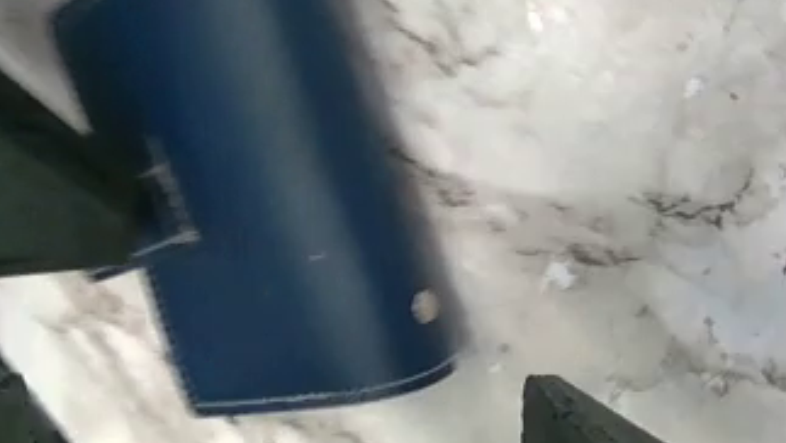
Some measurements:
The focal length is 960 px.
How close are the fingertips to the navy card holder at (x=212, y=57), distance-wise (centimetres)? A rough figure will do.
8 cm

